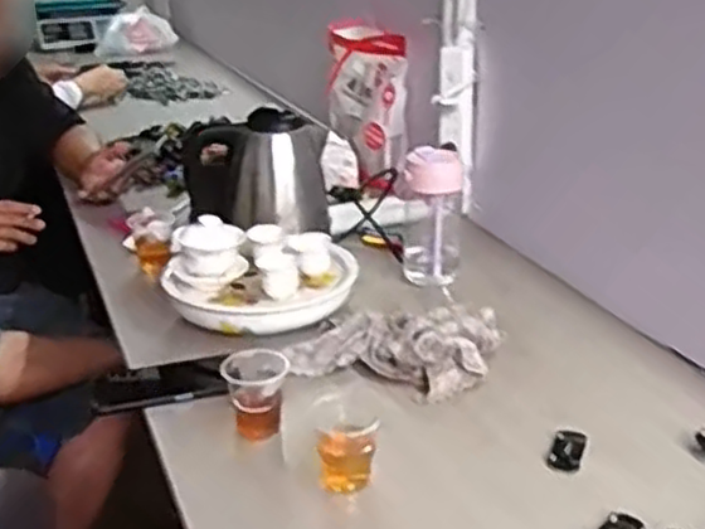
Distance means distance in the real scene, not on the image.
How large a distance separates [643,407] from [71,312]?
105.9 centimetres

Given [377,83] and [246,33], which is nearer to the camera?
[377,83]

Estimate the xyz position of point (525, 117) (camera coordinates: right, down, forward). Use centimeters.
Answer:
(26.6, -22.5, 132.1)

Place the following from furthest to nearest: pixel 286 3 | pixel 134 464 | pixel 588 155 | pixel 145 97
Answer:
1. pixel 286 3
2. pixel 145 97
3. pixel 134 464
4. pixel 588 155

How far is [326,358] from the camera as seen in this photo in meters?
1.001

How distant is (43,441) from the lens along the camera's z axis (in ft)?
5.280

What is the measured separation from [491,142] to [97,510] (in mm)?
902

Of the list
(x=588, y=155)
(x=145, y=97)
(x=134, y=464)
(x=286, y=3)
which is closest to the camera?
(x=588, y=155)

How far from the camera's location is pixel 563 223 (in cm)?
129.8

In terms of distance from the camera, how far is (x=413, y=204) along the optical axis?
131.9 cm

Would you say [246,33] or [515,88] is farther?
[246,33]

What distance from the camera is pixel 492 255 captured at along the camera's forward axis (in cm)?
136.5

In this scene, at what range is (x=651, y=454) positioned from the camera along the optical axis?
0.832m

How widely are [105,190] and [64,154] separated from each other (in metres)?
0.251

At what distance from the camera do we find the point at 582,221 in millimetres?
1281

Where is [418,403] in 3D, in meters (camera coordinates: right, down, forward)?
(0.071, 0.149, 0.924)

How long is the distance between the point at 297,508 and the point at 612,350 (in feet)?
1.559

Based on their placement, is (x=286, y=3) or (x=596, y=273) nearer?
(x=596, y=273)

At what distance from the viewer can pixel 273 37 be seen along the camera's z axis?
2787 millimetres

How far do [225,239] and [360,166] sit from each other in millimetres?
548

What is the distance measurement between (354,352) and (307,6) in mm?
1942

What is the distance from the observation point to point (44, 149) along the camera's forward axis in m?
1.648

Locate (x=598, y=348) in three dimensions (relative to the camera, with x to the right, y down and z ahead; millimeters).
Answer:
(306, 104, 1068)
